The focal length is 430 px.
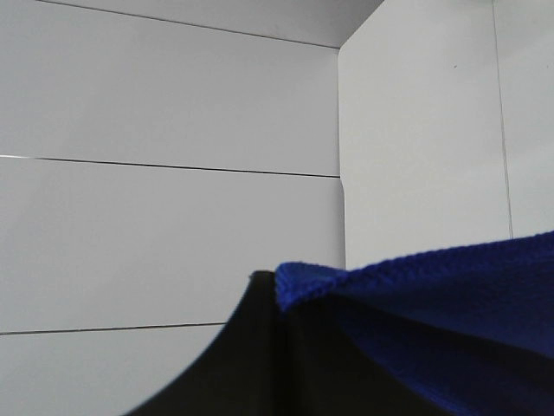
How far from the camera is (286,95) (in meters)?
1.247

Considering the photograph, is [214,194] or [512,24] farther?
[214,194]

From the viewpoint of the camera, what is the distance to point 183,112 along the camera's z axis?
116.1 cm

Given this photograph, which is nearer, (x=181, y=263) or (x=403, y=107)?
(x=403, y=107)

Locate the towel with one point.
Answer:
(450, 303)

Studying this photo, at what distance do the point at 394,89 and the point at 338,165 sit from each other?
0.327 m

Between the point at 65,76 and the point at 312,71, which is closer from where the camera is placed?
the point at 65,76

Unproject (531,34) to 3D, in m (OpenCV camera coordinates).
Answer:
(0.380, -0.230, 0.641)

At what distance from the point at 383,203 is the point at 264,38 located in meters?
0.599

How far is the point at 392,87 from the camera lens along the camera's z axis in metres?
1.000

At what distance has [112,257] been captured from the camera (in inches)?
41.88

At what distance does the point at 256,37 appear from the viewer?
1.244 m

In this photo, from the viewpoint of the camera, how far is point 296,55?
4.169 ft

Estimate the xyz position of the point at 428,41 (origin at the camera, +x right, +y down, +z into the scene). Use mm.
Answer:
(312, -300, 875)

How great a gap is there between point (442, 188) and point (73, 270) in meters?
0.858

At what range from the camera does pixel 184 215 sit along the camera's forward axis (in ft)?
3.693

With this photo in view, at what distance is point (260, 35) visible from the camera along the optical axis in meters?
1.252

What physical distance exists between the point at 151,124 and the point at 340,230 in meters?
0.605
